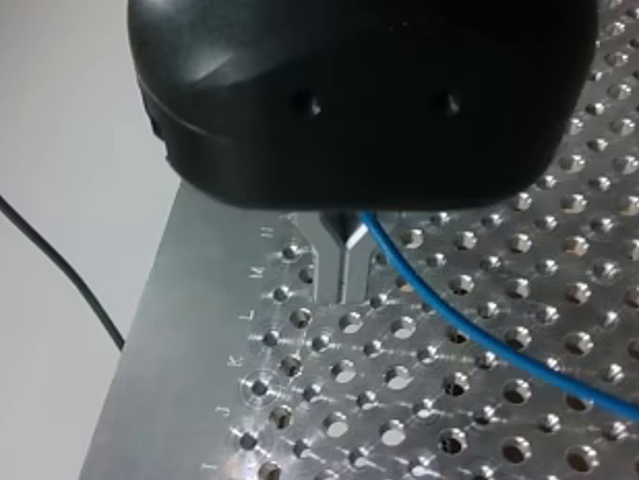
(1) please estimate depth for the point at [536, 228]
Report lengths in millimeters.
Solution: 251 mm
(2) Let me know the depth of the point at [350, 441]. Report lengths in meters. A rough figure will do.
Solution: 0.22 m
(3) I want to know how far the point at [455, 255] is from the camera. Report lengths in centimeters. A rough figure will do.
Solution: 25 cm
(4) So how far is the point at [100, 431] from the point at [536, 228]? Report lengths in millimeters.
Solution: 186 mm
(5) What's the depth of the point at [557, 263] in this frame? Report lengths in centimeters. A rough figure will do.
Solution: 24 cm
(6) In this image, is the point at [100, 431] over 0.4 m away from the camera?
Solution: no
